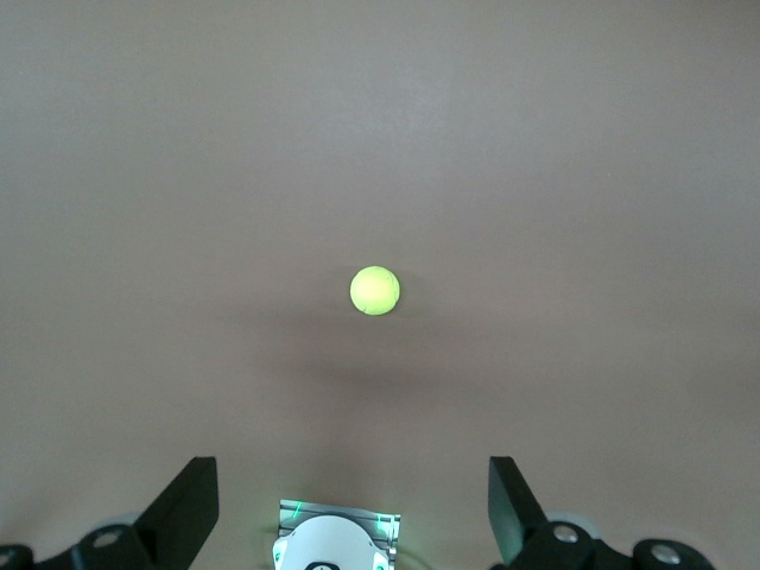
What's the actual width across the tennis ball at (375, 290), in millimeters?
63 millimeters.
